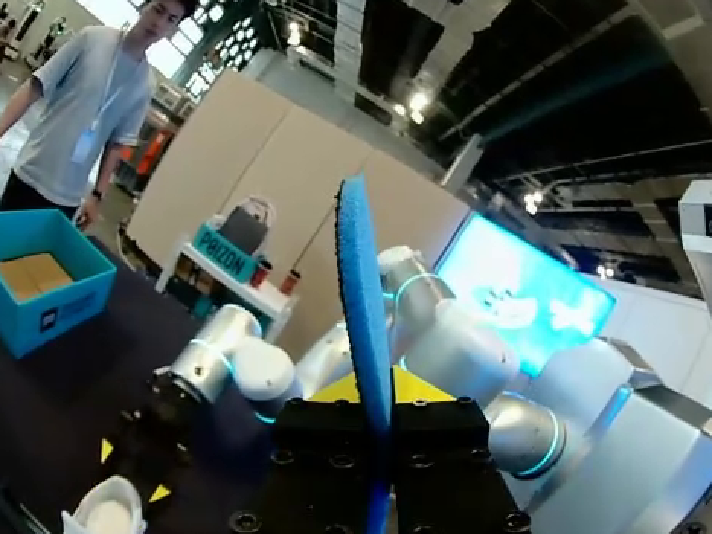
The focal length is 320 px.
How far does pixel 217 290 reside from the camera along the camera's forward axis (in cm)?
182.8

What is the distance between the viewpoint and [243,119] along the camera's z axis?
230.0cm

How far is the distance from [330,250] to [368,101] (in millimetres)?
6290

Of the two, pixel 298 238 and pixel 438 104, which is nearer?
pixel 298 238

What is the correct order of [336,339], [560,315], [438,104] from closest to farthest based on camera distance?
1. [336,339]
2. [560,315]
3. [438,104]

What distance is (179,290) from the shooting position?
5.820 feet

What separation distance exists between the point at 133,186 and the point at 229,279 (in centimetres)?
313.0

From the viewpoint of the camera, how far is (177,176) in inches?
92.18

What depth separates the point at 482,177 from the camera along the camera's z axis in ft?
24.301

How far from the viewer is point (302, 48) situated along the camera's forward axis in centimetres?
667.3

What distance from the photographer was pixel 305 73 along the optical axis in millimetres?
7135

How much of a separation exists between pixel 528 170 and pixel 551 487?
23.894 feet

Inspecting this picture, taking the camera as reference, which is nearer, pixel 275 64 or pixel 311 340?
pixel 311 340

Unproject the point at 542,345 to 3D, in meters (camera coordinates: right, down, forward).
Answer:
(1.037, 0.464, 1.570)

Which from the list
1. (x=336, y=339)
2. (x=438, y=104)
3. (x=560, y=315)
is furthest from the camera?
(x=438, y=104)

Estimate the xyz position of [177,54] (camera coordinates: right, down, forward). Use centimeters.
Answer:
(-404.8, -449.2, 510.7)

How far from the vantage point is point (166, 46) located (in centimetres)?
479.9

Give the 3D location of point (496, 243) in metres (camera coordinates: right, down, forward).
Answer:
(0.834, -0.134, 1.792)

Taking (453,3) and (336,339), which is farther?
(453,3)

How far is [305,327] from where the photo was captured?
224.9 cm

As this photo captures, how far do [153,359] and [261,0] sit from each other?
8308mm

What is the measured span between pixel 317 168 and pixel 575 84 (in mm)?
4198

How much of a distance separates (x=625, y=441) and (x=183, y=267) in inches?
79.96
